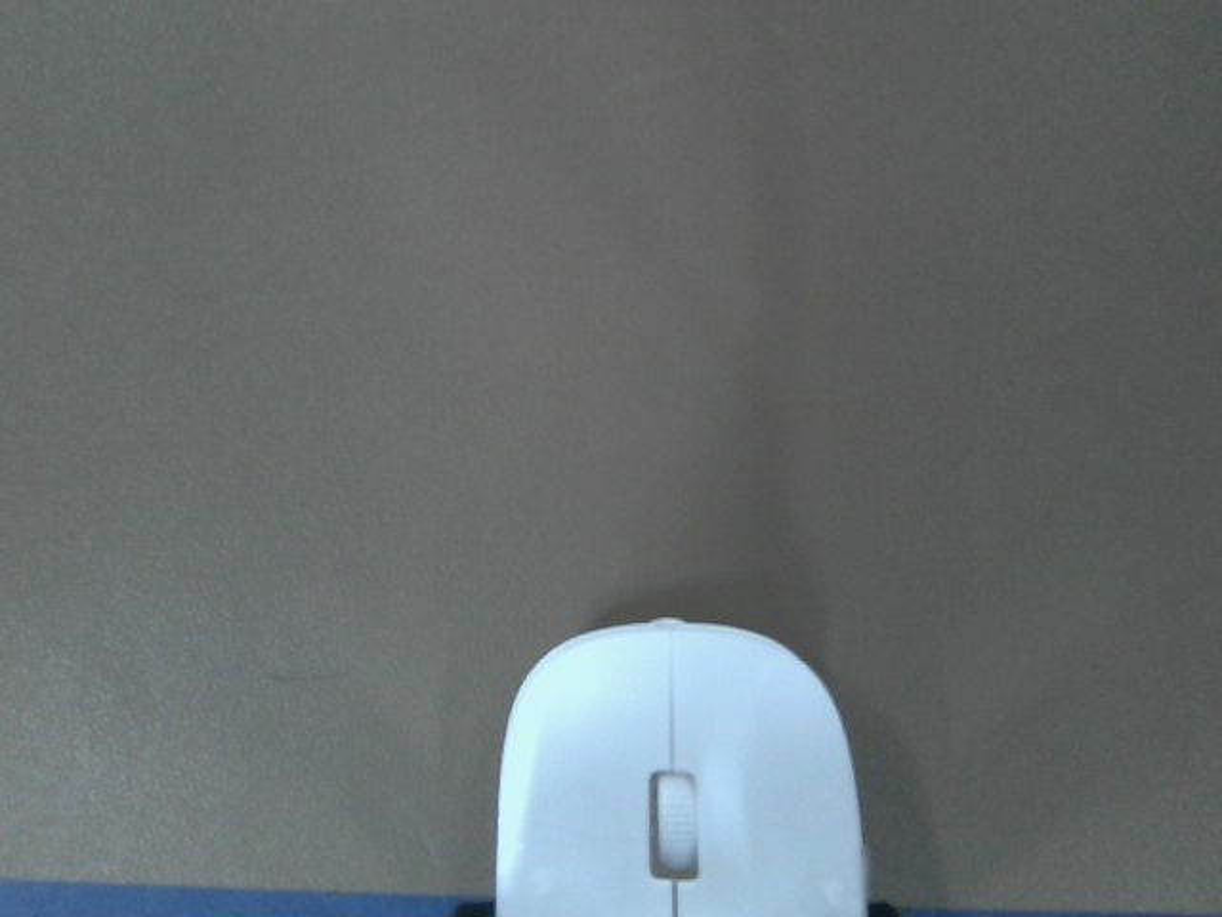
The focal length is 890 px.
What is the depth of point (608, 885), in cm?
12.1
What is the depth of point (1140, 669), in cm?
15.0
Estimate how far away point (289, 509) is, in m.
0.157
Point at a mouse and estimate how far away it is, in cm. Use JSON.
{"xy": [674, 784], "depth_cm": 12.3}
